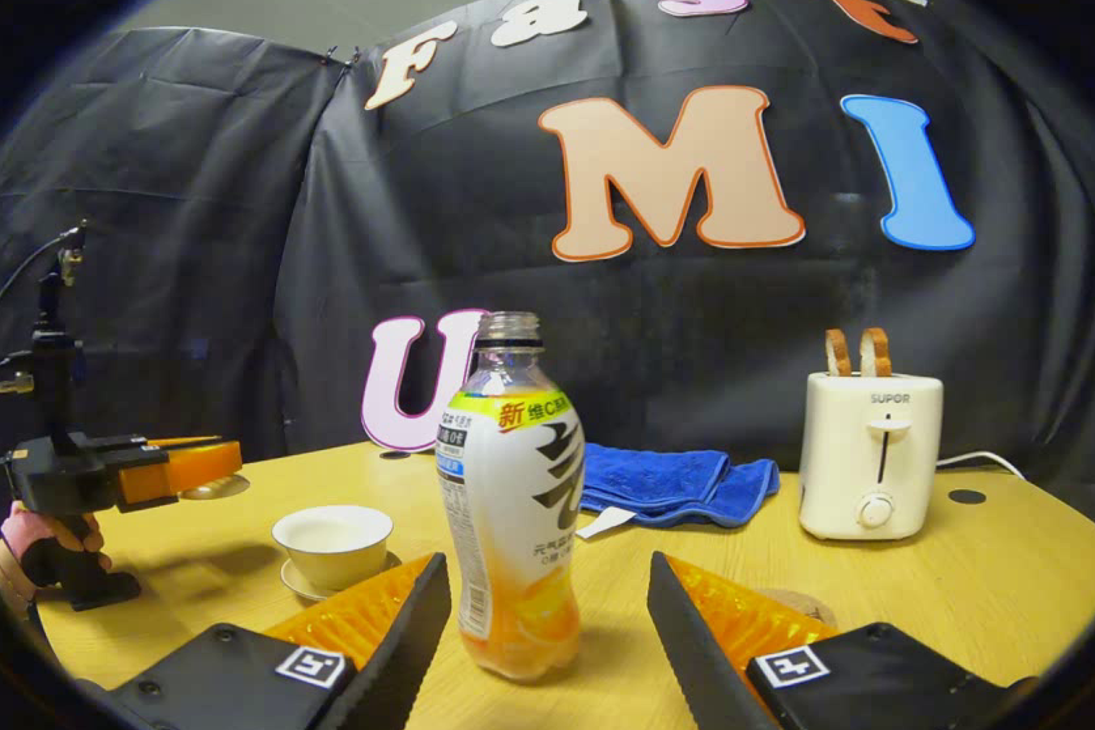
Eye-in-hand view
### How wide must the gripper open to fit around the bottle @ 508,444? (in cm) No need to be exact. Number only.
6

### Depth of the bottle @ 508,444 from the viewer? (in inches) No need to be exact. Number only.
6

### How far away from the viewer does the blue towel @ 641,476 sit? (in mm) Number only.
567

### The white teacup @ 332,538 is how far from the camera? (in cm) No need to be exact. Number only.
27

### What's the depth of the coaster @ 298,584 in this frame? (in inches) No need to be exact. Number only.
9

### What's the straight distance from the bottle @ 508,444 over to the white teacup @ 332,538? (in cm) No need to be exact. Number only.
22

